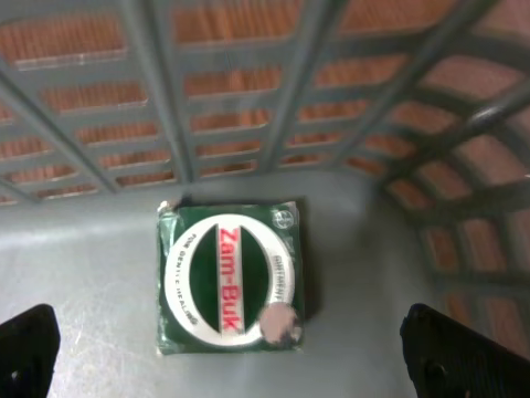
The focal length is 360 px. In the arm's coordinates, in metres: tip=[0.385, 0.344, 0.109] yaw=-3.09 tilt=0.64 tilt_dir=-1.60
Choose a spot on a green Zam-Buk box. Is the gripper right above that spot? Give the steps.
Green Zam-Buk box: at (230, 275)
Where the gripper would land: (216, 304)
Error right in the image ≈ 0.006 m
Error up in the image ≈ 0.012 m
Image right, in the arm's axes = (cos(yaw), sin(yaw)) = (cos(-3.09), sin(-3.09)) = (-0.999, -0.052)
Image up, in the arm's axes = (-sin(yaw), cos(yaw)) = (0.052, -0.999)
Move = error right * image right + error up * image up = 0.006 * (-0.999, -0.052) + 0.012 * (0.052, -0.999) = (-0.005, -0.012) m
New position = tip + move = (0.385, 0.344) + (-0.005, -0.012) = (0.380, 0.332) m
Length of the move = sqrt((-0.005)^2 + (-0.012)^2) = 0.013 m
Lined up (within 0.02 m)? 0.013 < 0.02, so yes
